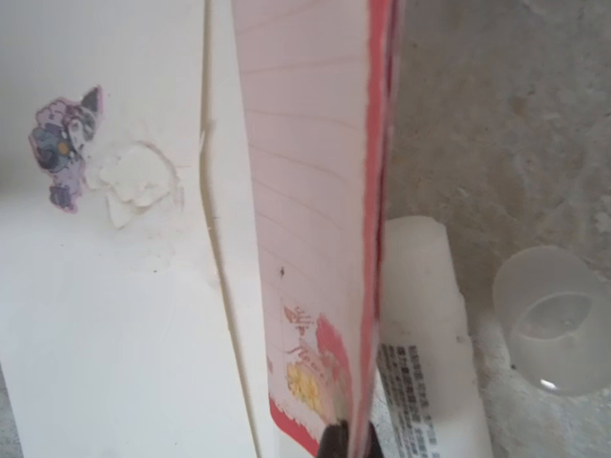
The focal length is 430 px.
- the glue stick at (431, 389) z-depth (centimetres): 10.5
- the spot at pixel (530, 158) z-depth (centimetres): 10.5
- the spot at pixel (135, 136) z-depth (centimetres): 13.6
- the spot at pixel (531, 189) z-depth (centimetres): 10.7
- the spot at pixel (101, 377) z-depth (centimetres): 16.8
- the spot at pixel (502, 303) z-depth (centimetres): 11.7
